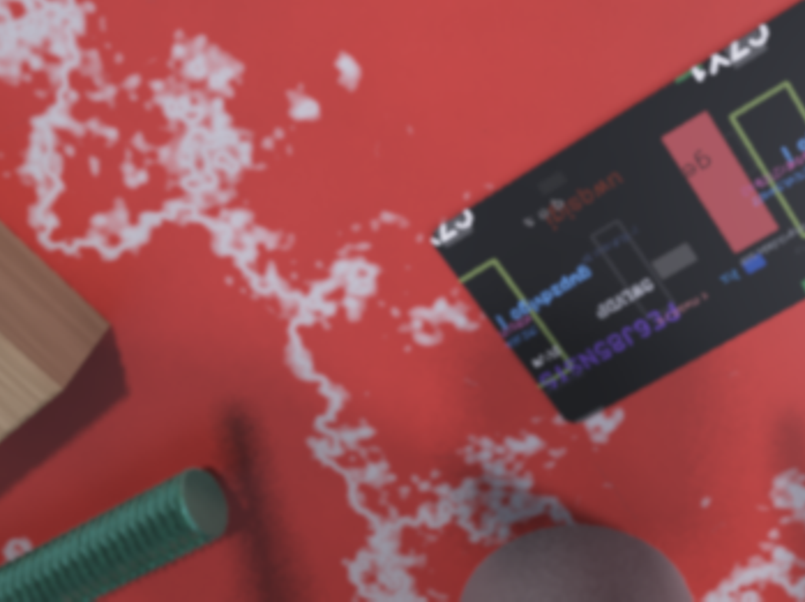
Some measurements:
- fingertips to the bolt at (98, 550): 7.3 centimeters to the left, 8.2 centimeters down, 7.0 centimeters forward
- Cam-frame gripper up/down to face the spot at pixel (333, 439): down
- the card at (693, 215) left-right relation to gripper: right
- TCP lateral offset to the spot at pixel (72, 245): 7.7 centimeters to the left
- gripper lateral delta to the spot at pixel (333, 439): 2.5 centimeters to the left
